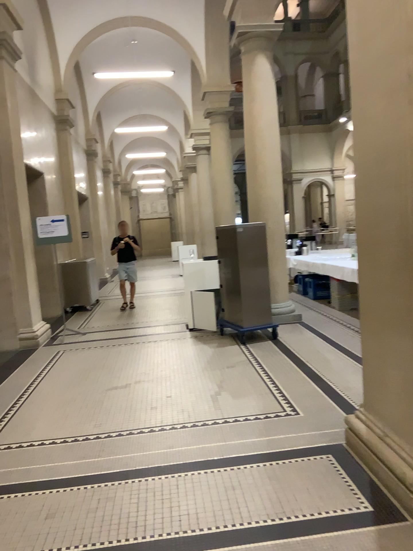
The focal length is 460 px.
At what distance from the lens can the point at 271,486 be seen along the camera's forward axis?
2.54 metres

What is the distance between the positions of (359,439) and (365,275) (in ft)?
3.20

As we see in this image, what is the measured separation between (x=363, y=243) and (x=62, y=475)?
2.30m

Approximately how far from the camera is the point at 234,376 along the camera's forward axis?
4.47 metres

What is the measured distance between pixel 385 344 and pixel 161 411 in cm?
196

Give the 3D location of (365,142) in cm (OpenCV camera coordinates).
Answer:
(87, -73, 253)

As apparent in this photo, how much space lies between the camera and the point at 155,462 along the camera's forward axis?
2.90 metres

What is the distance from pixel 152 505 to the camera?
2436 millimetres

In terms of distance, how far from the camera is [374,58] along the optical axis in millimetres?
2396

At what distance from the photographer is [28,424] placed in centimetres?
368

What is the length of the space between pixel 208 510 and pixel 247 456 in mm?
586

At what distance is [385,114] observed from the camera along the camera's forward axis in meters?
2.29

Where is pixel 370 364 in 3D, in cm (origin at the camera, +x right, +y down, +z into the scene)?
(95, 53, 268)

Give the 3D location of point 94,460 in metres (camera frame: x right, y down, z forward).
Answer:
(-0.73, 1.22, 2.99)

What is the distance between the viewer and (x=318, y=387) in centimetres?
399

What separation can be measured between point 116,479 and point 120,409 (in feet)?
3.69

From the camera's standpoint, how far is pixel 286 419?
338 cm
